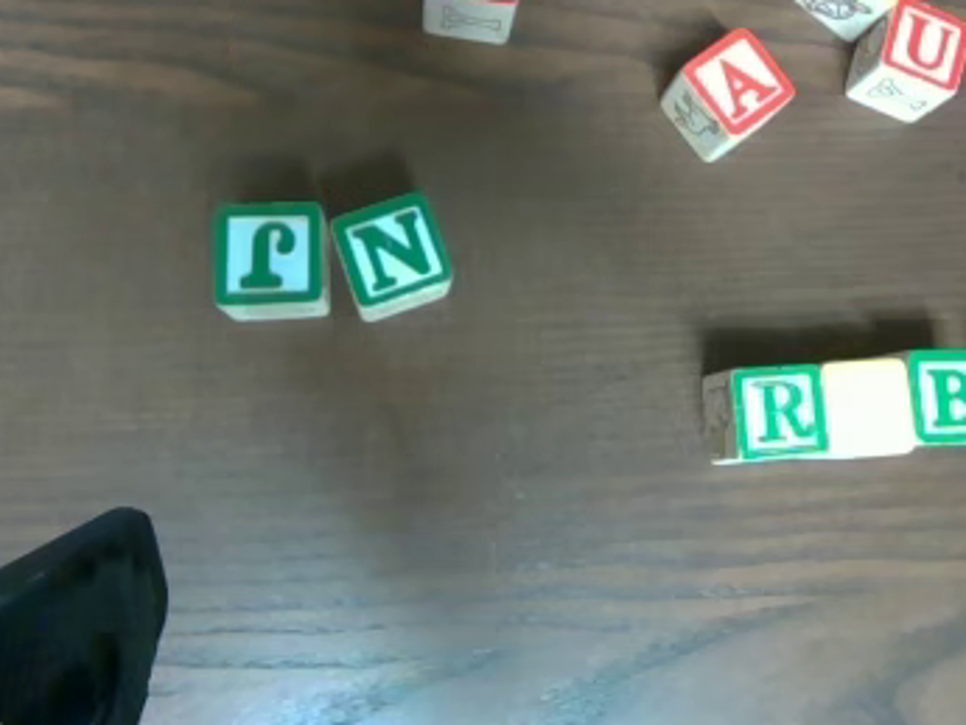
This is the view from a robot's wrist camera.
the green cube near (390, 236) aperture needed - 1.1 inches
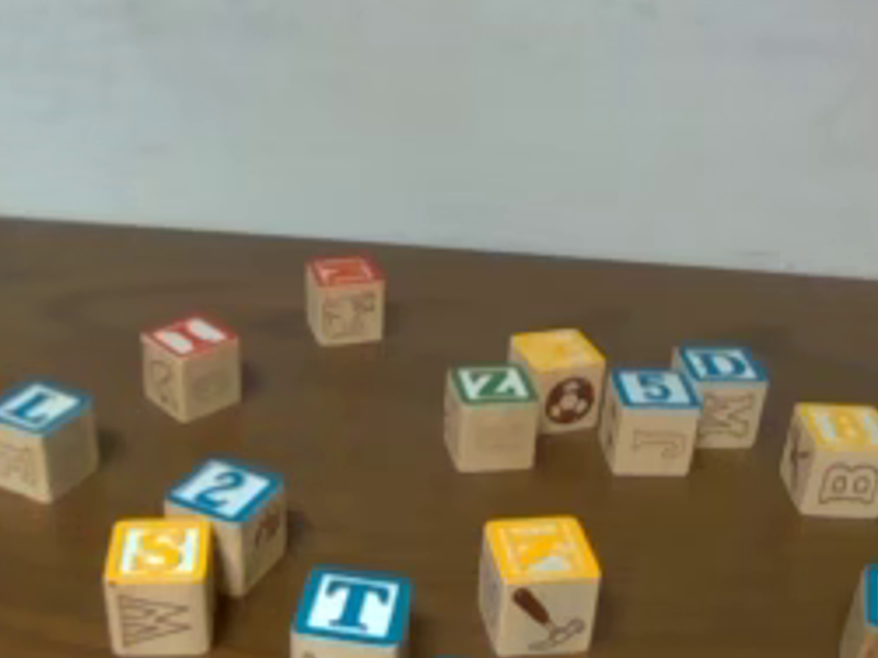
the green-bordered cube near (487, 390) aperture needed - 1.3 inches
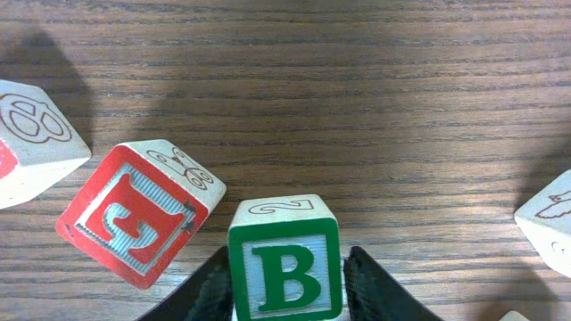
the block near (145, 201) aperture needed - 1.1 inches
